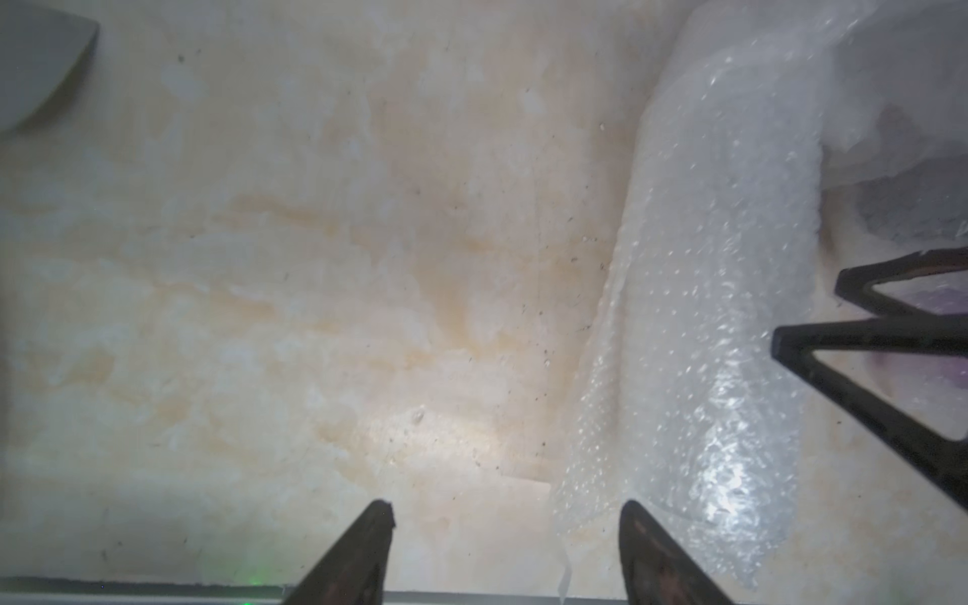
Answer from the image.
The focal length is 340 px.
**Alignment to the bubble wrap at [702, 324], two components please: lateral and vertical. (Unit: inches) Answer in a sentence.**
Move 4.0 in right and 0.3 in up.

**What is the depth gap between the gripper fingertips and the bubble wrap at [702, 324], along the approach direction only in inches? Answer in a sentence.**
It's 3.1 in.

